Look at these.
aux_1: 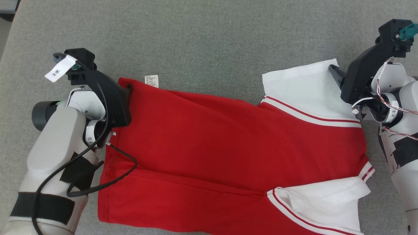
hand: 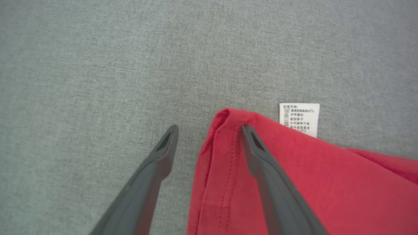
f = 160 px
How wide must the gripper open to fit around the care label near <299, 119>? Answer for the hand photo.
About 0.7 inches

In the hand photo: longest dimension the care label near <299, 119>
About 1.0 inches

